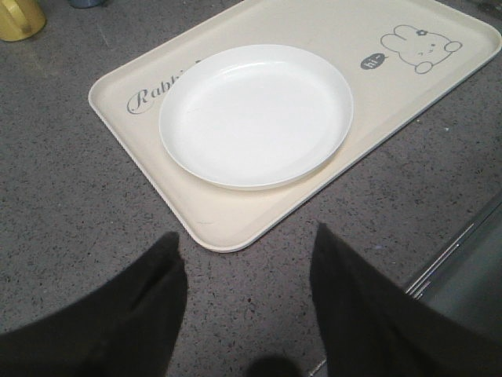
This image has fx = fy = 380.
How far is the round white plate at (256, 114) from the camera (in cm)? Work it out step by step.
Actual span ≈ 18.0 cm
Edge pixels: (159, 117), (351, 117)
Span in the image = 351 − 159 = 192 px
Distance = focal length × actual span ÷ span in the image = 380 × 18.0 ÷ 192 = 35.6 cm
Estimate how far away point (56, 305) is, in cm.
29.1
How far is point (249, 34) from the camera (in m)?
0.461
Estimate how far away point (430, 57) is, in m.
0.399
